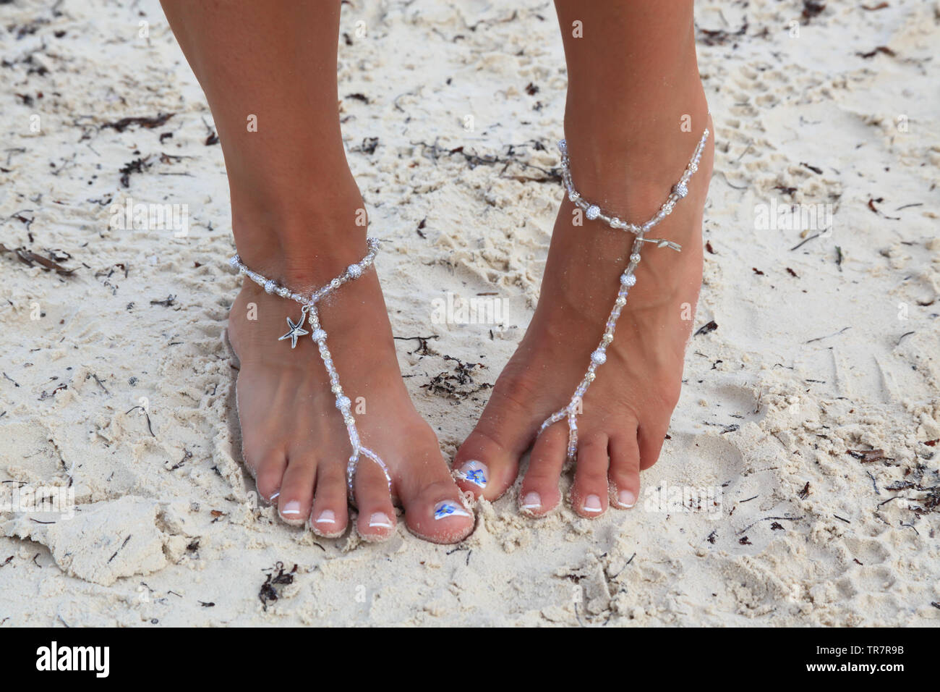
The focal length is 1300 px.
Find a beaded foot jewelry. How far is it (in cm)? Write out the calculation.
Location: (626, 276)
Edge pixels: (570, 460), (705, 132)
Apparent size = √((705 − 570)² + (460 − 132)²) = 355 px
Physical size ≈ 16.5 cm
Distance from the camera = focal length × physical size ÷ apparent size = 1300 × 16.5 ÷ 355 = 60.4 cm
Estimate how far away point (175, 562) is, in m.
0.55
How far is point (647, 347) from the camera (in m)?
0.62
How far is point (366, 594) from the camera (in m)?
0.55
